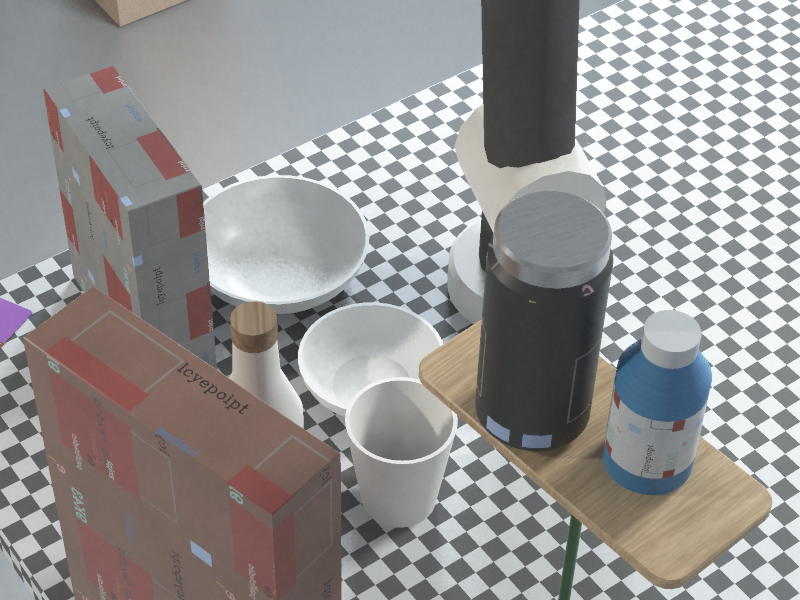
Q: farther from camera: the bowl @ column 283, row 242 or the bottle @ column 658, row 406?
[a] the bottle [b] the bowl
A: [b]
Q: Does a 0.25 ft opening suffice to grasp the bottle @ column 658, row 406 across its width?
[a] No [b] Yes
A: [b]
